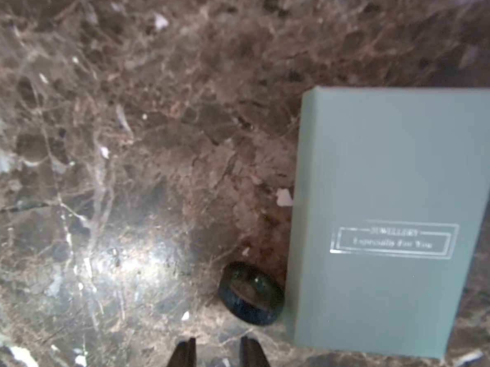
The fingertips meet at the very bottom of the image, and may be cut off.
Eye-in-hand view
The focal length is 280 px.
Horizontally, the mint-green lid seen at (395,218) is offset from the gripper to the right.
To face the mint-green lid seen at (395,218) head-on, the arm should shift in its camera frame up.
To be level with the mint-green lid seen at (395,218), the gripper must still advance 0.8 cm.
